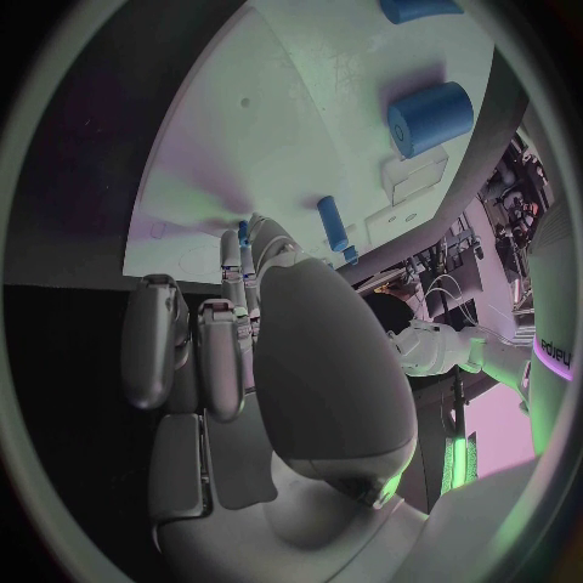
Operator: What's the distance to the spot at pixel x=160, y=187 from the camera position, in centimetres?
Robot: 7.7 cm
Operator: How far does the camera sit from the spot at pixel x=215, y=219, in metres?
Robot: 0.122 m
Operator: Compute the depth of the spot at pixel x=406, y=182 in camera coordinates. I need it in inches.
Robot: 4.9 in
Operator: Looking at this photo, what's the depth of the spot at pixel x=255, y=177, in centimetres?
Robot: 10.5 cm
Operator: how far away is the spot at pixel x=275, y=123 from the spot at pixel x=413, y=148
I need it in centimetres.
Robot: 8.9 cm
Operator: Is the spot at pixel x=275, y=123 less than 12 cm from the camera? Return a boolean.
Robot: true
